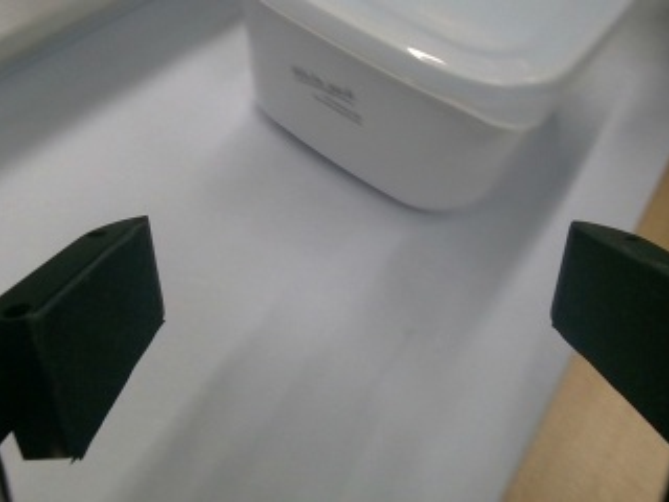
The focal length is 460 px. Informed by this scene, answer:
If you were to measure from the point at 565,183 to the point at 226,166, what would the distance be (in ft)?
0.45

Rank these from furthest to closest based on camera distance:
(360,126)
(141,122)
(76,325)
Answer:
(141,122) > (360,126) > (76,325)

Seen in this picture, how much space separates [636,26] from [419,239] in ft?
0.67

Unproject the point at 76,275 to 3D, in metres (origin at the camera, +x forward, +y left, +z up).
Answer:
(0.072, 0.042, -0.004)

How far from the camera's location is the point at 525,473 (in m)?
0.14

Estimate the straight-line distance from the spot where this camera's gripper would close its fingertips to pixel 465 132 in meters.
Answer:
0.04

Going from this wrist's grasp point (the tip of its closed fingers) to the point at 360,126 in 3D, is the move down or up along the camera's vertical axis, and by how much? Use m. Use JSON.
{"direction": "up", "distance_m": 0.042}

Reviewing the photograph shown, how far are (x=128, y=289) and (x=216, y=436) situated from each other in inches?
2.25

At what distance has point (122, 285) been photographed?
84 mm

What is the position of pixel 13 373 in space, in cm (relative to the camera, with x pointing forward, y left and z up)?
(6.3, 4.6, -1.7)

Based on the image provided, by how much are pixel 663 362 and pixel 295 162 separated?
13.5cm

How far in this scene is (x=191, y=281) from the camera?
0.15 m

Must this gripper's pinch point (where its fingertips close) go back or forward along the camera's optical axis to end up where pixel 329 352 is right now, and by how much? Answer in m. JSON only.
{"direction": "forward", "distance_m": 0.027}

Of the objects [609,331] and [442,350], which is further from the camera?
[442,350]

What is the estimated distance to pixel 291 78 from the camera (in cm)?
15.2

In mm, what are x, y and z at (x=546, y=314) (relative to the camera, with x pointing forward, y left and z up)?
(153, -71, -21)

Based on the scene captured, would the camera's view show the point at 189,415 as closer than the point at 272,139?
Yes

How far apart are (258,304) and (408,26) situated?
9.1 cm

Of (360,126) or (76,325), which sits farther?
(360,126)

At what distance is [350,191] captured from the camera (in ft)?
0.56

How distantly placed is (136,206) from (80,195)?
21 millimetres

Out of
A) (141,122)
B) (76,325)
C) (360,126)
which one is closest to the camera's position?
(76,325)

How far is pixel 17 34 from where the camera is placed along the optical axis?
0.588 ft

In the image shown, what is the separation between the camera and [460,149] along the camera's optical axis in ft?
0.43

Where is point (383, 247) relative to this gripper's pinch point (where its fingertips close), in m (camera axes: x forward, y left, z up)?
(0.049, -0.009, 0.003)

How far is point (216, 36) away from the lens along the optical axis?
211 mm

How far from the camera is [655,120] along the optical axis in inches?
8.37
